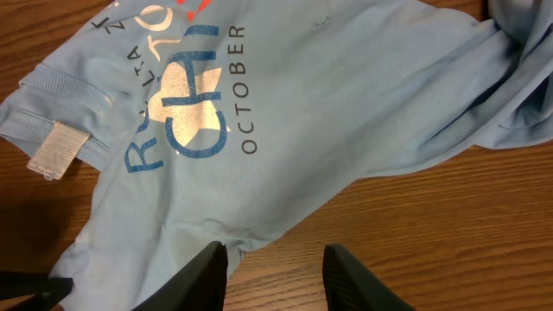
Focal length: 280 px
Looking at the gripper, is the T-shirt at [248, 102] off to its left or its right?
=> From what I can see, left.
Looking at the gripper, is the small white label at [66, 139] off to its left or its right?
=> From what I can see, left.
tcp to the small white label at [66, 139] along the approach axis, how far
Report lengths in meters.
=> Estimated 0.173 meters.
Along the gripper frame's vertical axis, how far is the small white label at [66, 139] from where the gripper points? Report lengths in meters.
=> Move 0.026 meters down.
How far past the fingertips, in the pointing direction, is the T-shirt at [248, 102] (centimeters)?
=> 19.3 centimeters ahead.
